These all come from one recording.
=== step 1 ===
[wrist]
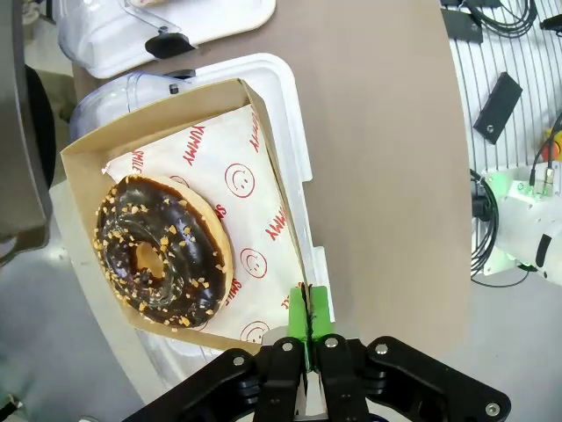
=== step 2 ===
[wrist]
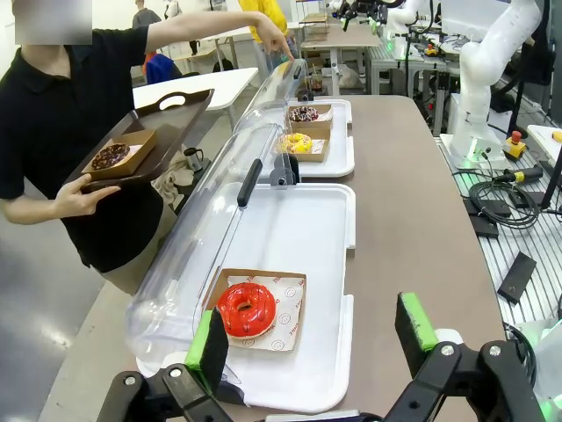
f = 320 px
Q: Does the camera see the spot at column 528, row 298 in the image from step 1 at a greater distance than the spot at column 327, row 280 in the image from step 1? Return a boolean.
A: True
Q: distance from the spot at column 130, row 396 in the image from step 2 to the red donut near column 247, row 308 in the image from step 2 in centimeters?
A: My estimate is 38.9 centimeters.
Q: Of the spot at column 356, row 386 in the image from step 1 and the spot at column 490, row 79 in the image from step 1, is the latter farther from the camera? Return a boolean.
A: True
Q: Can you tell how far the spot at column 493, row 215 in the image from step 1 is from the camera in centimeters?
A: Maybe 55.2 centimeters.
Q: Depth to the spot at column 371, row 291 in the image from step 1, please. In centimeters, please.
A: It's 49.6 centimeters away.
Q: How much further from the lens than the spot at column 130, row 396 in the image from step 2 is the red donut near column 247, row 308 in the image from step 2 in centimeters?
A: Around 38.0 centimeters, I think.
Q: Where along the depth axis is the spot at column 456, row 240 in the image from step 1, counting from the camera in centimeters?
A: Estimated at 46.4 centimeters.
